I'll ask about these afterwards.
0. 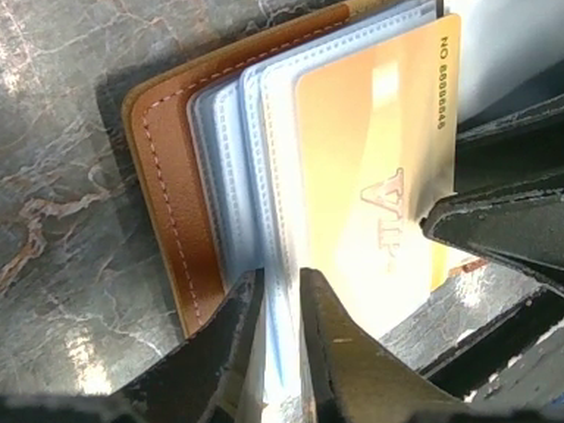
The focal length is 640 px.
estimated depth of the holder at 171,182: 13cm.
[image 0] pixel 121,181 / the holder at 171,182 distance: 1cm.
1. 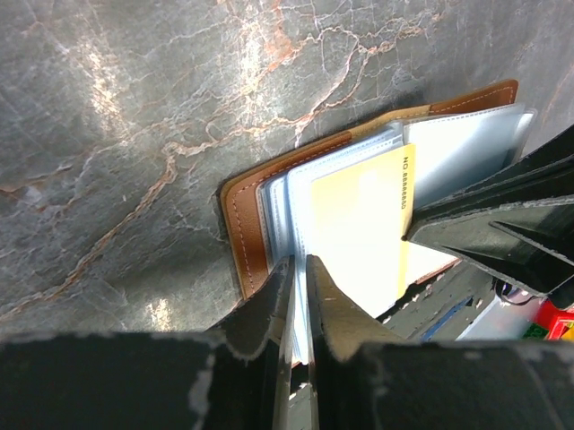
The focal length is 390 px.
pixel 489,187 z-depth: 17cm.
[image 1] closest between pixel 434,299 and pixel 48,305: Pixel 48,305.
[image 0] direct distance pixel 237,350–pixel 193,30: 7cm.
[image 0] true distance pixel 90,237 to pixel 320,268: 6cm.
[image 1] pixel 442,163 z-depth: 17cm.
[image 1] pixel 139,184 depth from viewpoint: 11cm.
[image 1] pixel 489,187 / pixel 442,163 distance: 2cm.
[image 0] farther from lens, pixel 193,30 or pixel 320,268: Pixel 320,268.
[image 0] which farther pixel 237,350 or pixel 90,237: Pixel 90,237.
